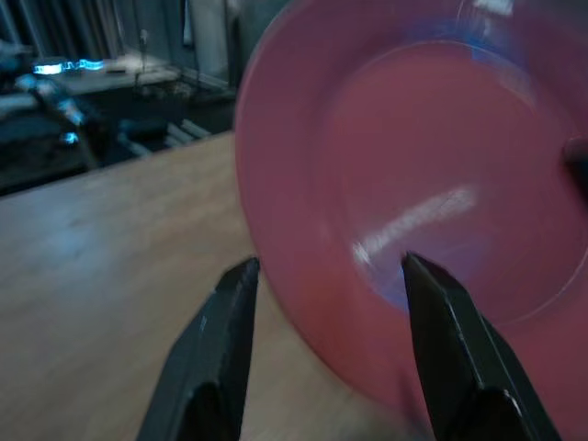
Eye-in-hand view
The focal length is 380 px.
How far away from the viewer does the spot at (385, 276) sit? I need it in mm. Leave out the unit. 142
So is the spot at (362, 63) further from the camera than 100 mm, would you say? Yes
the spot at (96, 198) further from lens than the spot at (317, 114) Yes
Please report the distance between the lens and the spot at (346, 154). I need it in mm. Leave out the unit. 155
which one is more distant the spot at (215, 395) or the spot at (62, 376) spot at (62, 376)
